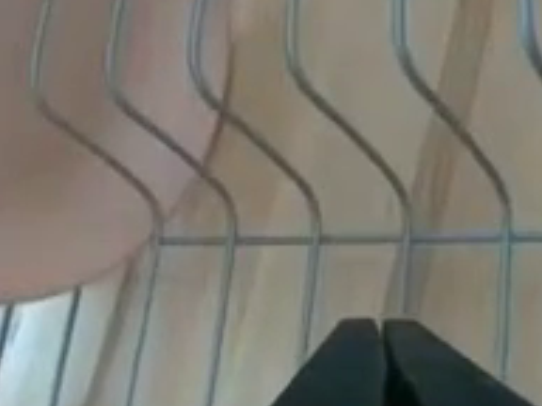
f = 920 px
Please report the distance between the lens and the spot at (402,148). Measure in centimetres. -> ~27.3 centimetres
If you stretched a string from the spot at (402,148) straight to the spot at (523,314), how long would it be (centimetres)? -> ~6.4 centimetres
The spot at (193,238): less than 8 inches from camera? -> No
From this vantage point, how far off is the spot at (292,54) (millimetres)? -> ~302 millimetres
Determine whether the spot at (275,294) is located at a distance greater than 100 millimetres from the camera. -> Yes
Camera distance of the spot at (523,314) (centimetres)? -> ~23.8 centimetres
